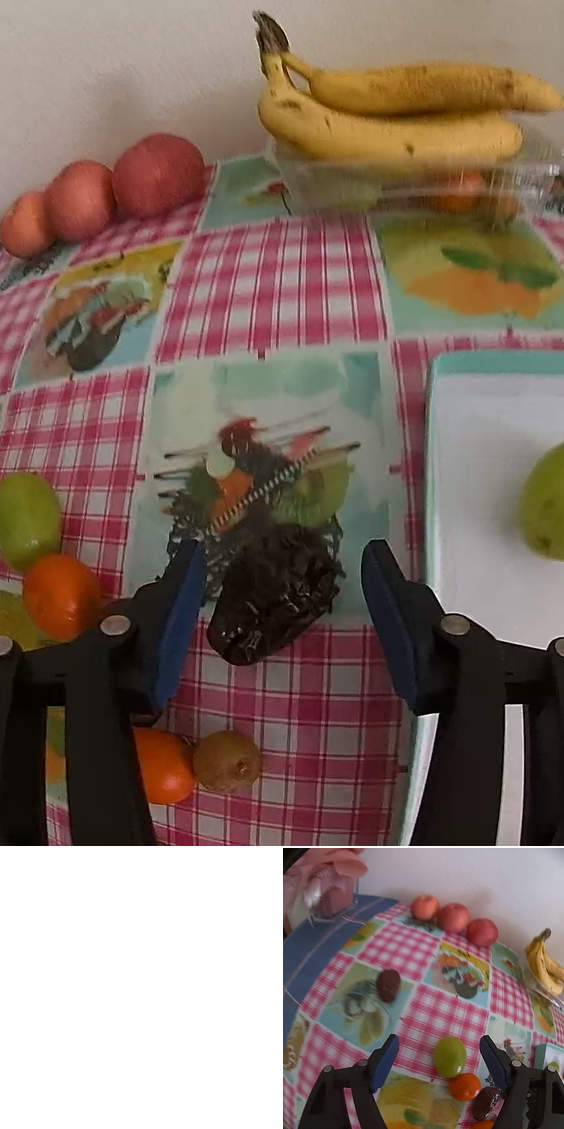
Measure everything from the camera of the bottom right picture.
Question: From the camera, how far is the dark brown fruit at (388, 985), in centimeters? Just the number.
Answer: 16.0

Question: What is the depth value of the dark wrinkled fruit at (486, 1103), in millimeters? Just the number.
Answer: 100

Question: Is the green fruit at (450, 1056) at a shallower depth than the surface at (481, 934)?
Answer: Yes.

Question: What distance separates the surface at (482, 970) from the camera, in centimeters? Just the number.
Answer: 23.6

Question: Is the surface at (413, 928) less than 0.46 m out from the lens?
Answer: Yes.

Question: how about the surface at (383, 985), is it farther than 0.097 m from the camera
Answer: Yes.

